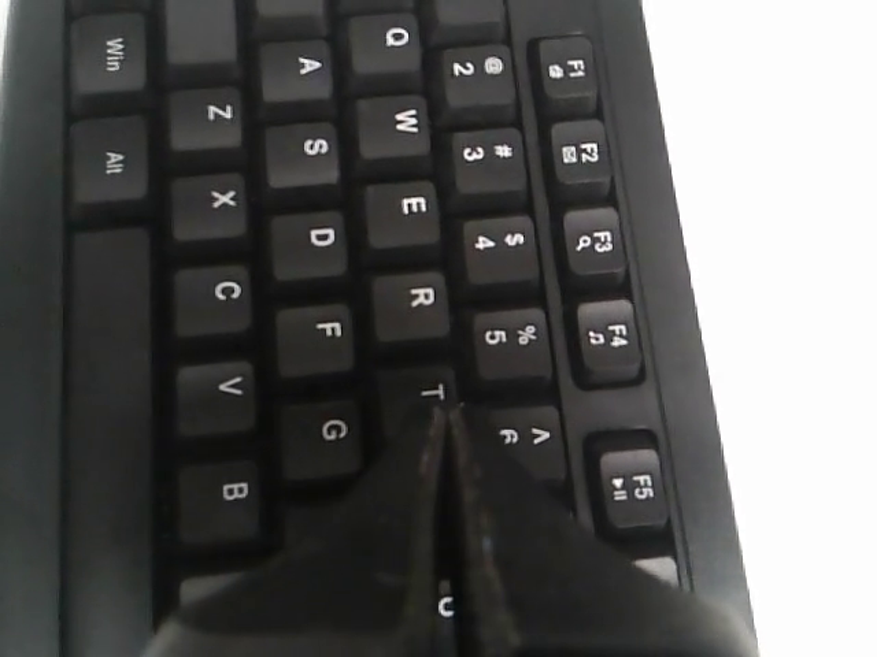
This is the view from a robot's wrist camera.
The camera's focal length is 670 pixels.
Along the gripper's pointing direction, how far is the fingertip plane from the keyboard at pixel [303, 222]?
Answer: 1.2 in
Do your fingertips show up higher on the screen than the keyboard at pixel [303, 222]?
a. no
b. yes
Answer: a.
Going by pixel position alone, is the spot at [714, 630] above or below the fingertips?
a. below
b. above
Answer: a.
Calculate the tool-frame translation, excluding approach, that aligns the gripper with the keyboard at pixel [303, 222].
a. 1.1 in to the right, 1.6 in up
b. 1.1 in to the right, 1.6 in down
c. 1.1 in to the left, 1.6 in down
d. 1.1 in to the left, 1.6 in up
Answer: d.
